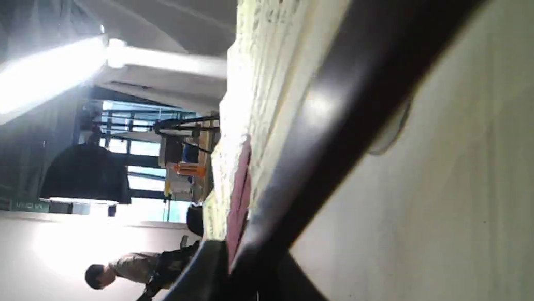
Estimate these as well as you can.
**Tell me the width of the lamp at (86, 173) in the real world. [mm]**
Roughly 632 mm.

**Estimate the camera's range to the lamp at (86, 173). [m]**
Roughly 3.73 m.

